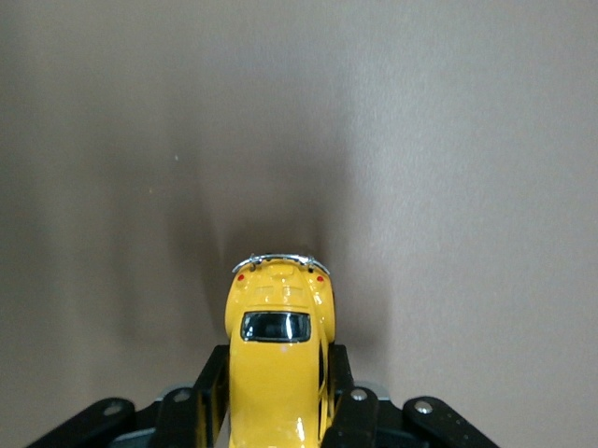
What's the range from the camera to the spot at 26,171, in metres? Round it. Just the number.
0.16
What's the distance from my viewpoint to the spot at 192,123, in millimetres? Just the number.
151
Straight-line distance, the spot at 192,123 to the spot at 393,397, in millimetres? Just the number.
154
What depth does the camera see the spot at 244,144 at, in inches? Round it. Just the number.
6
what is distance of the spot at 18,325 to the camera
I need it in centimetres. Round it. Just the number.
17
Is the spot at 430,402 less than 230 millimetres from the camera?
Yep.
